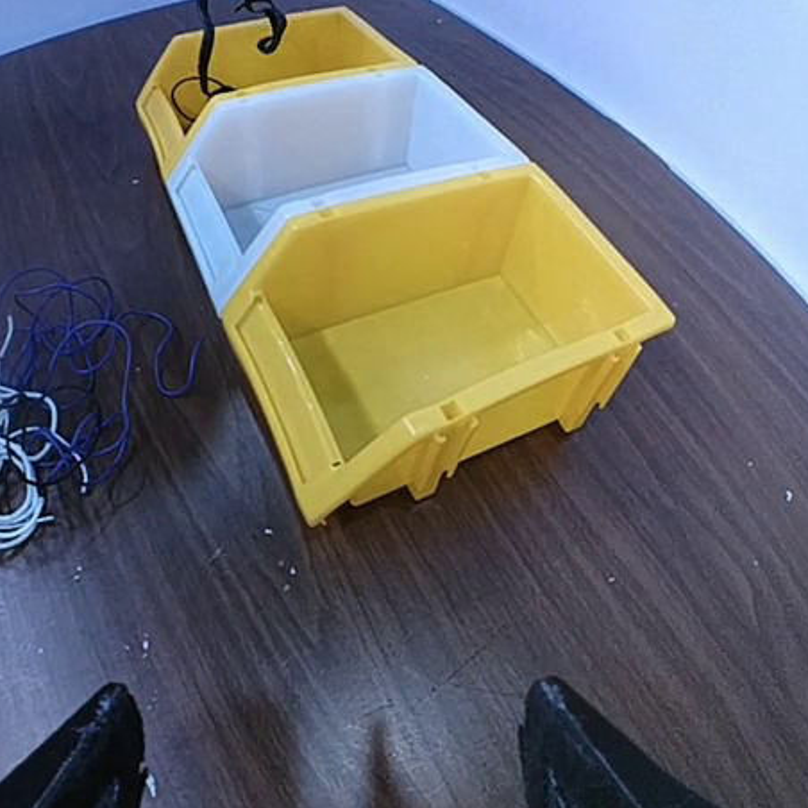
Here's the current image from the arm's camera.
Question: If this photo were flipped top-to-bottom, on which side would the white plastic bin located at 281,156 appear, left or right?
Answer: left

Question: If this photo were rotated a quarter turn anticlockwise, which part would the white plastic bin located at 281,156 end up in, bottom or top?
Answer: bottom

